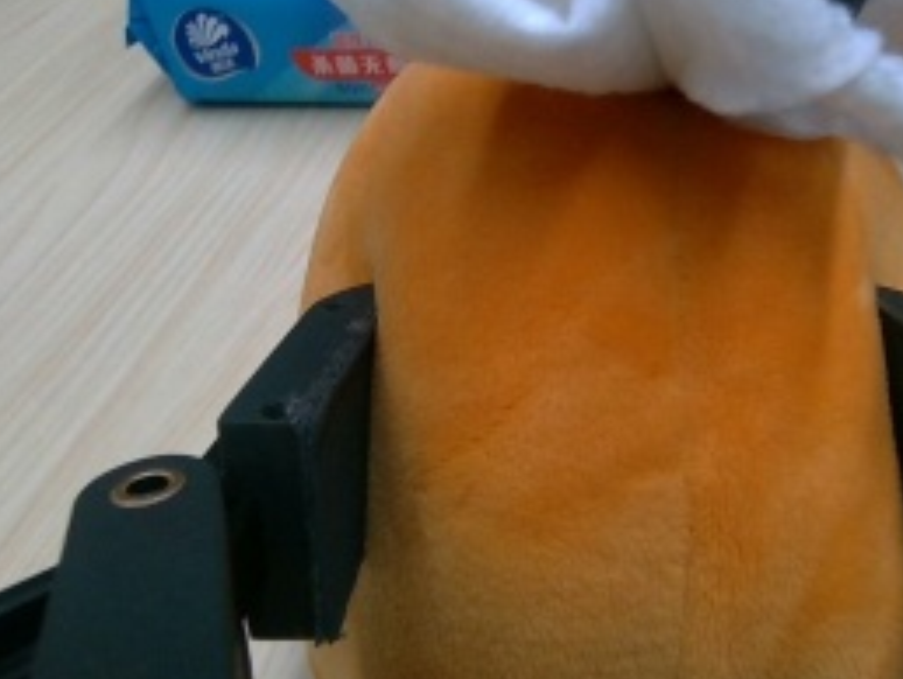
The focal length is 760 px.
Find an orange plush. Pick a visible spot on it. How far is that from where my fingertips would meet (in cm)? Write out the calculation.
Where the fingertips would meet: pixel (622, 327), depth ≈ 11.2 cm
Orange plush: pixel (628, 257), depth ≈ 8.1 cm
Forward = object depth - fingertip depth = 8.1 - 11.2 = -3.1 cm
Right of the fingertips ≈ -0.2 cm
Down from the fingertips ≈ -0.9 cm
Straight-line distance = √(forward² + right² + down²) = √((-3.1)² + (-0.2)² + (-0.9)²) = 3.2 cm
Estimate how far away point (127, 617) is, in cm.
5.1
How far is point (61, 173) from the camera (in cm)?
29.0
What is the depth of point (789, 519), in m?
0.074
